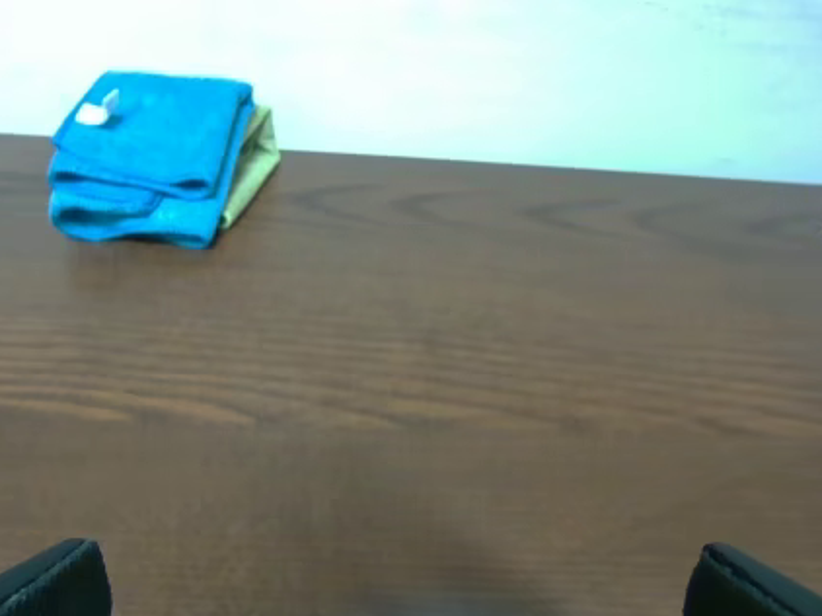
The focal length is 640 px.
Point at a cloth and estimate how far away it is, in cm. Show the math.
Position in the image: (143, 168)
Edge pixels: (56, 153), (237, 165)
Size in the image = √((237 − 56)² + (165 − 153)²) = 181 px
Physical size ≈ 12.0 cm
Depth = focal length × physical size ÷ size in the image = 640 × 12.0 ÷ 181 = 42.4 cm
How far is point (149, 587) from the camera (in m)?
0.25
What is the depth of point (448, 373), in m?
0.36
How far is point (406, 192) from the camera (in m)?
0.54
